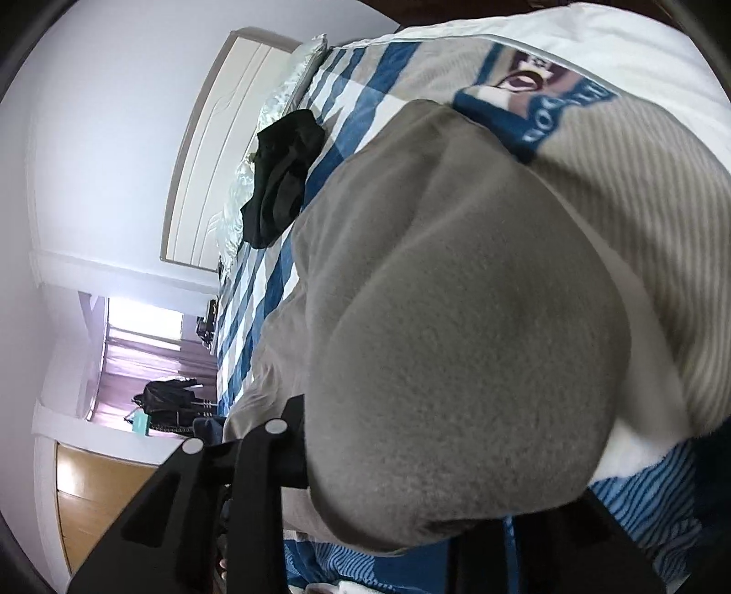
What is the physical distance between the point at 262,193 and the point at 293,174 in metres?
0.121

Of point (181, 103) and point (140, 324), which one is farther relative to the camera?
point (140, 324)

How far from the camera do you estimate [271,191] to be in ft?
2.025

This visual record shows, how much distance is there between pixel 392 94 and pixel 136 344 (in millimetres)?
5196

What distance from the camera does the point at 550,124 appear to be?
112 mm

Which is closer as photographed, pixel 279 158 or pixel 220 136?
pixel 279 158

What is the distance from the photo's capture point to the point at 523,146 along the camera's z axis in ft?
0.427

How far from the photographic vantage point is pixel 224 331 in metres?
1.420

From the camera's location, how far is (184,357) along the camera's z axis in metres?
4.025

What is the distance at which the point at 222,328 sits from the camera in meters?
1.496

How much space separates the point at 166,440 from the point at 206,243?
6.808 ft

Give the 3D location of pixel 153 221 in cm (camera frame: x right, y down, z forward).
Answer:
(-163.1, -65.5, 164.2)

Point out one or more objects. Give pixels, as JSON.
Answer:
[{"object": "bedspread", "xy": [639, 182]}]

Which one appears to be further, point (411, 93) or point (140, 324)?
point (140, 324)

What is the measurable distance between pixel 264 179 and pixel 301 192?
0.118m

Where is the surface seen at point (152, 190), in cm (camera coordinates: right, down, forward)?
(-153.7, -83.5, 146.8)

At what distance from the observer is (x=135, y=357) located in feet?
11.398

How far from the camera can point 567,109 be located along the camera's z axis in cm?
9.9
